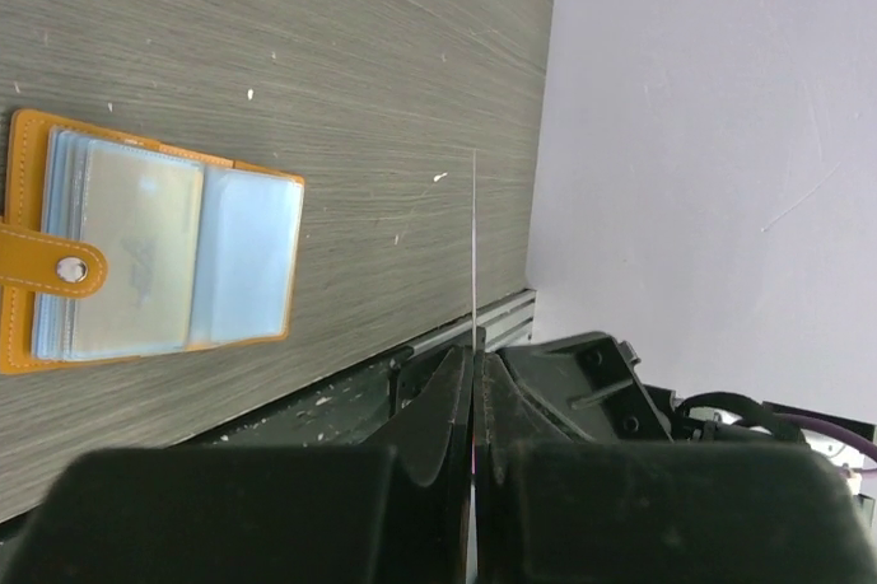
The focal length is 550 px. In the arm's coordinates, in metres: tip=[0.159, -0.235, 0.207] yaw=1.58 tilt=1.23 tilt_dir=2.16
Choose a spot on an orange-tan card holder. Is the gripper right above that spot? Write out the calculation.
Orange-tan card holder: pixel (144, 260)
Going straight down, the gripper lands at: (91, 289)
Gap right in the picture ≈ 0.040 m
Gap up in the picture ≈ -0.001 m
Picture right, in the arm's axes = (cos(yaw), sin(yaw)) = (cos(1.58), sin(1.58)) = (-0.009, 1.000)
Picture up, in the arm's axes = (-sin(yaw), cos(yaw)) = (-1.000, -0.009)
Move = gap right * picture right + gap up * picture up = 0.040 * (-0.009, 1.000) + (-0.001) * (-1.000, -0.009) = (0.001, 0.040) m
Goal = tip + move = (0.159, -0.235) + (0.001, 0.040) = (0.160, -0.195) m
Distance to move = sqrt(0.001^2 + 0.040^2) = 0.040 m
Lined up (within 0.02 m)? 0.040 >= 0.02, so no
